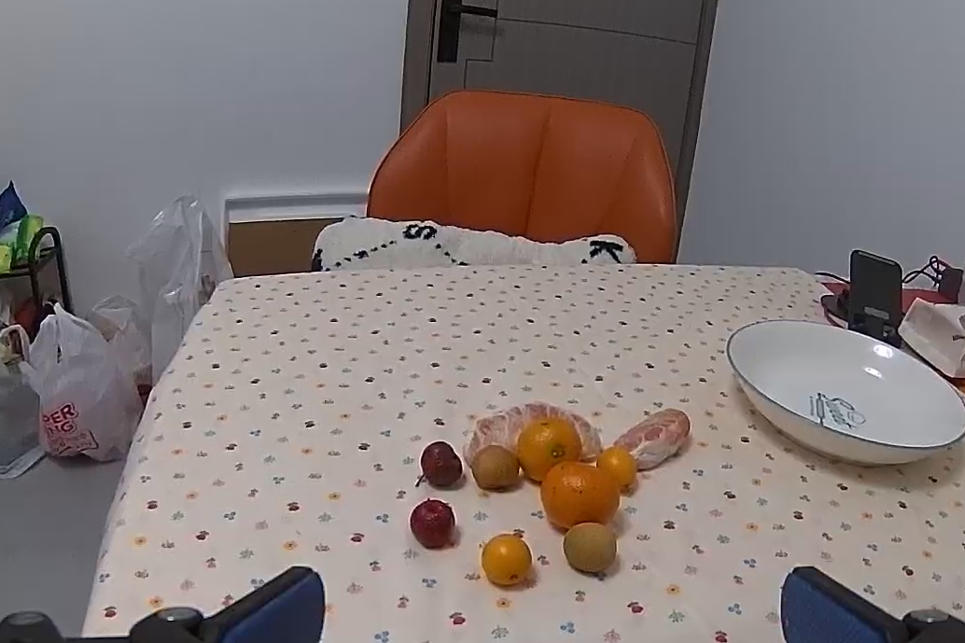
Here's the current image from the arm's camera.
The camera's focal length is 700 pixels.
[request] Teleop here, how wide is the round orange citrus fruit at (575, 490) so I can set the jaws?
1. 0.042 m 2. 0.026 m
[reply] 1.
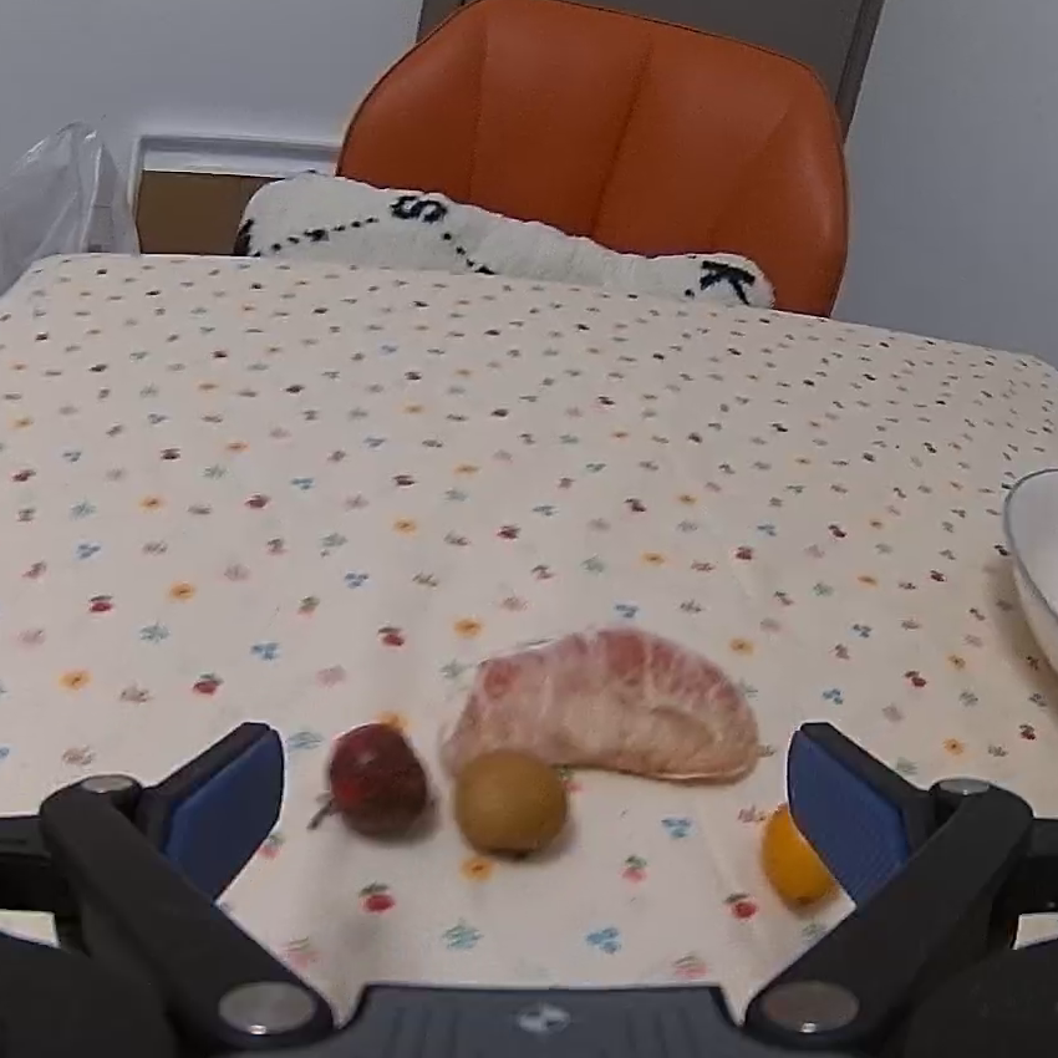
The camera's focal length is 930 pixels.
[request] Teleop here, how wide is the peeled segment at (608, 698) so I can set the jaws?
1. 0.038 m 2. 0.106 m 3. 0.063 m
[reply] 1.
